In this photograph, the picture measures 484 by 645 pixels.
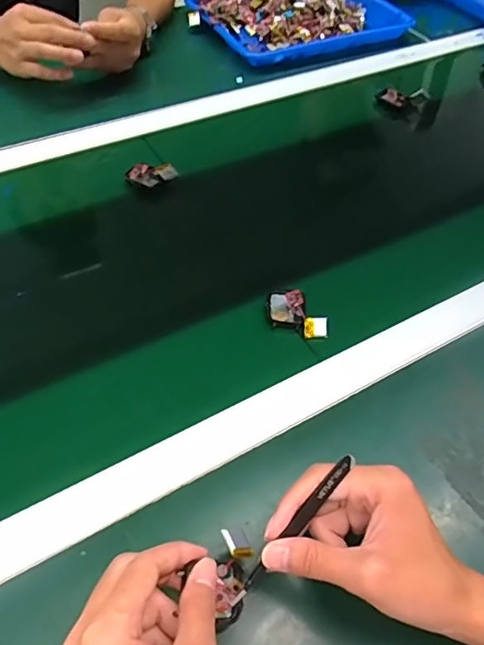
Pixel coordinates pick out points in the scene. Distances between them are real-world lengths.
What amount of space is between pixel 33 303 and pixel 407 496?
83.2 centimetres

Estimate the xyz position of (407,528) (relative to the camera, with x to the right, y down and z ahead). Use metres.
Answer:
(0.098, 0.123, 0.296)

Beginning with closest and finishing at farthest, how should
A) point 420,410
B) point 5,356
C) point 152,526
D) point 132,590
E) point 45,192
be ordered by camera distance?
point 132,590
point 152,526
point 420,410
point 5,356
point 45,192

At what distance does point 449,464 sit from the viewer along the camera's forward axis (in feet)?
1.368

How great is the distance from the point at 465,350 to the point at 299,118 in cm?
96.5

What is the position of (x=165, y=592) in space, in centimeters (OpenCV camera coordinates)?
(-4.8, 17.0, 31.0)

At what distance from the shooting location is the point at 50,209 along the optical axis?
3.577ft

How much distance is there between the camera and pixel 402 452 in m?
0.420

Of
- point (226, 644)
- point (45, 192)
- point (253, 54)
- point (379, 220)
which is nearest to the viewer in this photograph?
point (226, 644)

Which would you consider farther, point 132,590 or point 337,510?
point 337,510

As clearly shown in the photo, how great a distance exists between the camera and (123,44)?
686mm

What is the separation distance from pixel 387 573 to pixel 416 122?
2.463 m

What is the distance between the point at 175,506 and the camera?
37.6 cm

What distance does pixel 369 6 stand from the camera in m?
0.939

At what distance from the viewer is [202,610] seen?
10.90 inches

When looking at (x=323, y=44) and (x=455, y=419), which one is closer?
(x=455, y=419)

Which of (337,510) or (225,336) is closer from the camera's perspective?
(337,510)

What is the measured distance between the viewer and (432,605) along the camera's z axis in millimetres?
278

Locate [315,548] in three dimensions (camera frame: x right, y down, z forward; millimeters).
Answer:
(44, 136, 298)

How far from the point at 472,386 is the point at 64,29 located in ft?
2.043

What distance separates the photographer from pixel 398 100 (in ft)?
2.469

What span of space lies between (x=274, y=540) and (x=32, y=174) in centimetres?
94.2

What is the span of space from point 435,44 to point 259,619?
93.8cm
